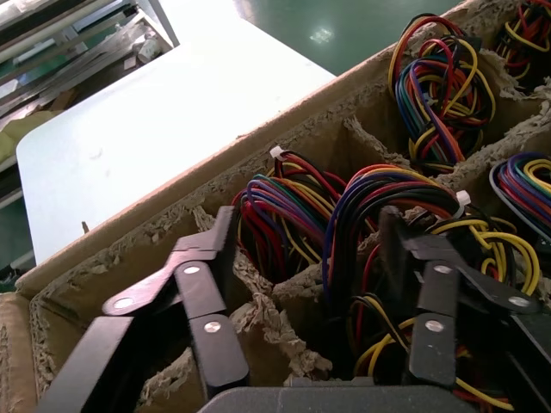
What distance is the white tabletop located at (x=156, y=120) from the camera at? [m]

0.722 m, roughly.

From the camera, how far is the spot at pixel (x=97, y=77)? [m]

Looks like 1.523 m.

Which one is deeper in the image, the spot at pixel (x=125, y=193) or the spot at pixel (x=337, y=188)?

The spot at pixel (x=125, y=193) is further.

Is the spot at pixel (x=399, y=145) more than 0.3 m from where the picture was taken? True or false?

False.

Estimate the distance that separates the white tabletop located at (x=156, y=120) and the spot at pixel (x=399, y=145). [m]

Approximately 0.591 m.

